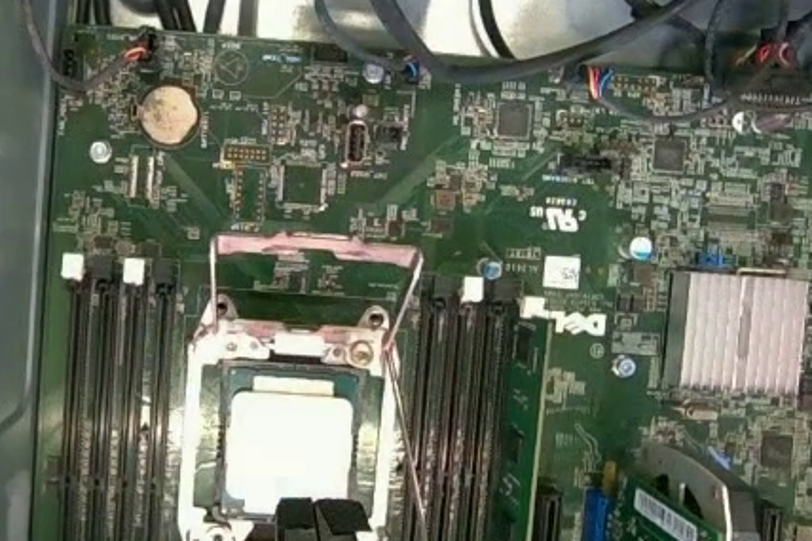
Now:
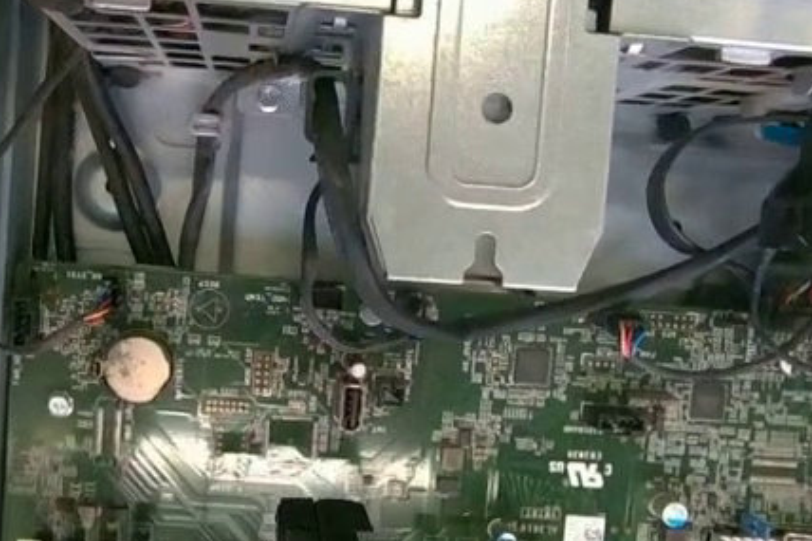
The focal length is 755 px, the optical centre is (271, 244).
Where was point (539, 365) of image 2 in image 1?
[520, 120]
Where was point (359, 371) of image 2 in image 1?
[362, 111]
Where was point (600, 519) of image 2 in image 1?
[575, 259]
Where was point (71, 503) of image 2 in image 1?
[108, 241]
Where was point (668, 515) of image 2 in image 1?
[635, 248]
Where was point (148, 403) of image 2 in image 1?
[178, 147]
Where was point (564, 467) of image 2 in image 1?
[543, 212]
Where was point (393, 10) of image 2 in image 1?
out of view
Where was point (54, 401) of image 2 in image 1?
[94, 148]
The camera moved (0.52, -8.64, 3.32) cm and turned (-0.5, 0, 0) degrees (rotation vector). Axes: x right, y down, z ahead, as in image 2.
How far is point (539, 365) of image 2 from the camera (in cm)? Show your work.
In image 1: (520, 120)
Lens distortion: small
With the camera's turn undone = (520, 120) rotated by (0.5, 0, 0) degrees = (520, 113)
Disparity in y = 113 - 365 = -252 px
Pixels from centre = 113 - 244 = -131 px
Depth = (focal length · move down - pixels from centre · move ahead) / disparity = (755 · (-8.64) - (-131) · 3.32) / (-252) = (-6523.2 - (-434.92)) / (-252) = -6088.28 / (-252) = 24.2 cm
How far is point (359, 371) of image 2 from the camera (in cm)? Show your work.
In image 1: (362, 111)
Lens distortion: small
With the camera's turn undone = (362, 111) rotated by (0.5, 0, 0) degrees = (362, 104)
Disparity in y = 104 - 371 = -267 px
Pixels from centre = 104 - 244 = -140 px
Depth = (focal length · move down - pixels from centre · move ahead) / disparity = (755 · (-8.64) - (-140) · 3.32) / (-267) = (-6523.2 - (-464.8)) / (-267) = -6058.4 / (-267) = 22.7 cm
